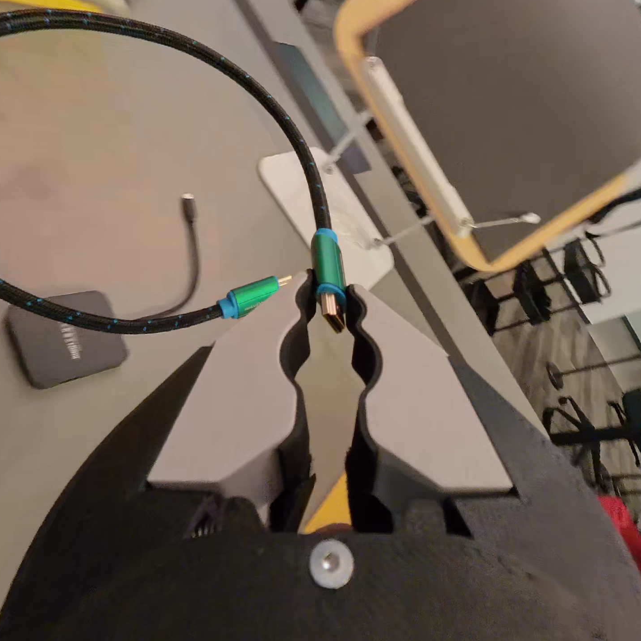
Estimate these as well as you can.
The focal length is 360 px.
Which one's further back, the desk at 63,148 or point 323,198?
desk at 63,148
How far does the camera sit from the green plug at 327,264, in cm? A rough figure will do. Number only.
13
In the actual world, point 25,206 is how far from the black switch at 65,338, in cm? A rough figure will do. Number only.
11
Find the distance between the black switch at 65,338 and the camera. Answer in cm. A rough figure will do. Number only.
26
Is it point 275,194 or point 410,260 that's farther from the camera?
point 410,260
